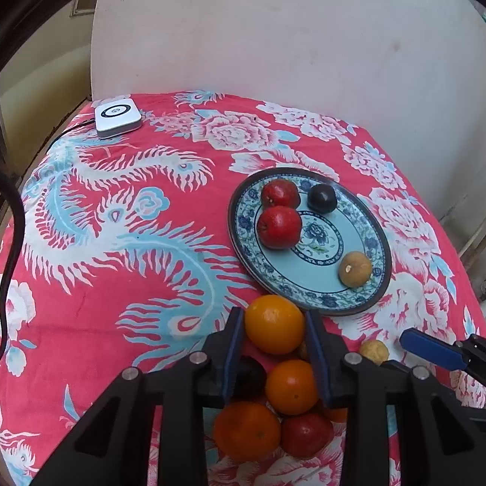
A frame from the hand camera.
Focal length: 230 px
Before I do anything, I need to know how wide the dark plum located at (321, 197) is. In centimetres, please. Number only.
2.6
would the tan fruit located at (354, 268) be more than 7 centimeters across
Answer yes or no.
no
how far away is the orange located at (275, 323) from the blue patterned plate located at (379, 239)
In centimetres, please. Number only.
14.7
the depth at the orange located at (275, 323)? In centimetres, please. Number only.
11.0
